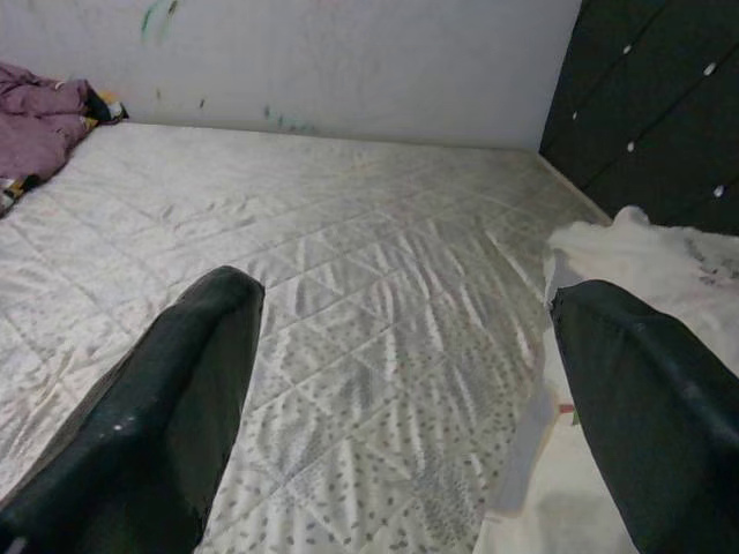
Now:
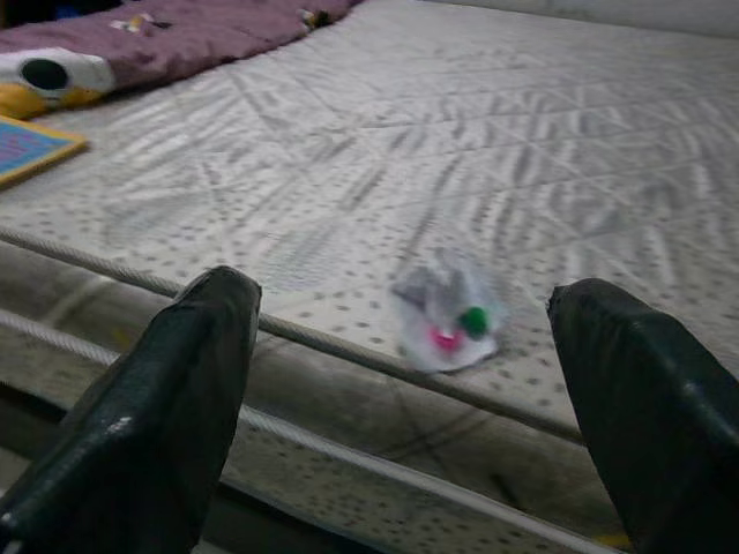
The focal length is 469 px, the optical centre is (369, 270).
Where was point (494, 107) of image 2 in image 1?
hidden
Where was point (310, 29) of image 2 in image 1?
[14, 199]
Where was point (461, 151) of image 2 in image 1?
hidden
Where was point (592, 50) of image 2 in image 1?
[317, 179]
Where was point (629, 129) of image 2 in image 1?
[340, 295]
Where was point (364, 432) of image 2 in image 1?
out of view
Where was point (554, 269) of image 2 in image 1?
[255, 544]
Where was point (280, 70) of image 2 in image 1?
out of view
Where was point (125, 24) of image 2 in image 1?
out of view
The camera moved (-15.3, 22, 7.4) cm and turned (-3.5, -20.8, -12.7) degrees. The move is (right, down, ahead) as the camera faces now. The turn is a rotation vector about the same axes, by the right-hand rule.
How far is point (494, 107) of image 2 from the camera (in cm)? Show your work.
In image 1: hidden, so can't triangulate
Depth ≈ 71.3 cm
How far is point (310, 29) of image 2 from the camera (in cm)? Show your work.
In image 1: (14, 199)
Lens distortion: small
With the camera's turn undone = (14, 199) rotated by (3.5, 20.8, 12.7) degrees = (250, 136)
Parallax in y = 136 − 29 = 107 px
Pixels from centre = 136 − 270 = -134 px
Depth = (focal length × move down − pixels from centre × move ahead) ÷ parallax = (469 × 22 − (-134) × 7.4) ÷ 107 = (10318 − (-991.6)) ÷ 107 = 11309.6 ÷ 107 = 105.7 cm
